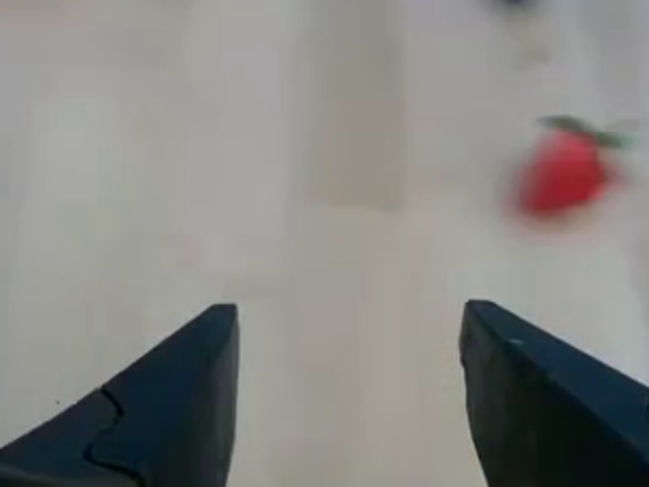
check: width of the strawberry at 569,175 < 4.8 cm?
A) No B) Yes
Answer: B
